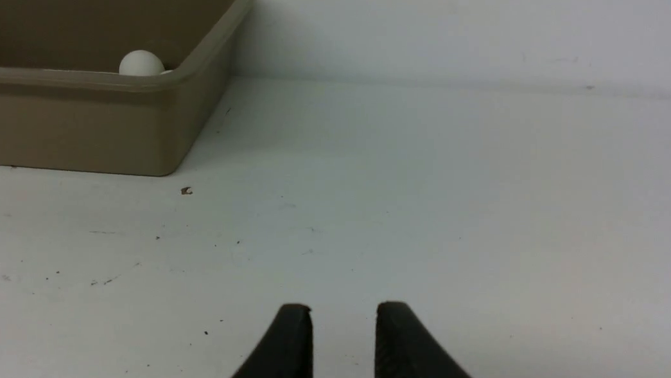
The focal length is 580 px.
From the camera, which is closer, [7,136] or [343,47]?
[7,136]

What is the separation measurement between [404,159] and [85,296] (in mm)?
261

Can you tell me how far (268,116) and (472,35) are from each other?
0.213m

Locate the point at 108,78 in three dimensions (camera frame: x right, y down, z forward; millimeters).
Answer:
(-145, -71, 372)

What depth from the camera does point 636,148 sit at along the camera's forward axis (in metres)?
0.503

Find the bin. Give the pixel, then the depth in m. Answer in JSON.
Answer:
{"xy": [64, 79], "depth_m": 0.368}

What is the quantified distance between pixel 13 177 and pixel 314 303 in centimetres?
26.0

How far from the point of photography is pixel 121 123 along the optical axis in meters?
0.400

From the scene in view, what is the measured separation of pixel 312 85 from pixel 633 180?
304mm

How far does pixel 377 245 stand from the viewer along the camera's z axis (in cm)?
38.7

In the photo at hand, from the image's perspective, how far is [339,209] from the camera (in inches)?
16.47

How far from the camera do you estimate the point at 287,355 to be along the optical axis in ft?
0.301

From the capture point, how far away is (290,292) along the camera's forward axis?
34.9cm

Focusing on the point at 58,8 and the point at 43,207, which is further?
the point at 58,8

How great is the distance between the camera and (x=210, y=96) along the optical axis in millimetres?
506

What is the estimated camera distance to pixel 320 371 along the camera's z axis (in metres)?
0.303

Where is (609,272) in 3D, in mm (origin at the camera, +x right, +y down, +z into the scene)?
(174, 53, 373)

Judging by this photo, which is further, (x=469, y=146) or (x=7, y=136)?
(x=469, y=146)
